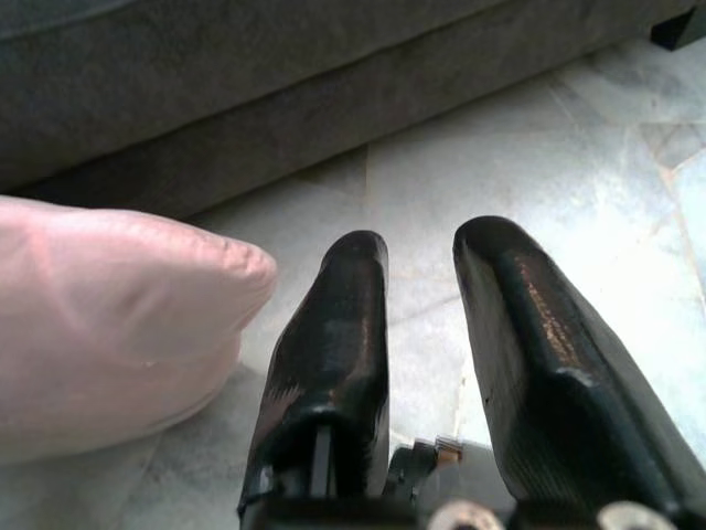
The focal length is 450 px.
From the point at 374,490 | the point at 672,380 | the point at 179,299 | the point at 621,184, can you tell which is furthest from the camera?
the point at 621,184

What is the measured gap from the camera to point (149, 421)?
14.74 inches

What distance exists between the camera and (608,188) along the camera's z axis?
63.6 centimetres

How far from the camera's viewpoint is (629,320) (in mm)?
527

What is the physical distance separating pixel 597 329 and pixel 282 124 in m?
0.497

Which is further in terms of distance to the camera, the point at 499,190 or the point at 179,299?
the point at 499,190

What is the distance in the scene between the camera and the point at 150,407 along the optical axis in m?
0.355

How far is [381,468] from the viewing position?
0.225ft

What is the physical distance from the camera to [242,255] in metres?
0.288

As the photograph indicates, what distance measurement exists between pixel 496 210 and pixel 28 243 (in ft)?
1.806

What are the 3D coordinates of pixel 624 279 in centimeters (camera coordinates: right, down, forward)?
(34.4, 3.2, 55.6)

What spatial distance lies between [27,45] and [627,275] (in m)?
0.665

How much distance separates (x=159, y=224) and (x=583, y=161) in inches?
24.82

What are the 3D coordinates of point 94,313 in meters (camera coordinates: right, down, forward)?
(-0.151, 0.034, 0.262)

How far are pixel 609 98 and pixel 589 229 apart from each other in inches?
12.23

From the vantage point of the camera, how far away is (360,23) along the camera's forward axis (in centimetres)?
44.8

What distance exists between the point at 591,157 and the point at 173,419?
2.187 ft

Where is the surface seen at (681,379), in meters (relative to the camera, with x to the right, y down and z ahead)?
(0.361, 0.137, 0.482)

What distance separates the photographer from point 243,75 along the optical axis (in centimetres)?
43.7

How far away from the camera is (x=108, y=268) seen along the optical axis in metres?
0.253

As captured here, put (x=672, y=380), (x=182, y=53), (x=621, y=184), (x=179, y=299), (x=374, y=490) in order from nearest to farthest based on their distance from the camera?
(x=374, y=490) → (x=179, y=299) → (x=182, y=53) → (x=672, y=380) → (x=621, y=184)

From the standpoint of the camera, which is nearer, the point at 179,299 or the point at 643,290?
the point at 179,299

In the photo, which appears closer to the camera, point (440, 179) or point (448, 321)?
point (448, 321)
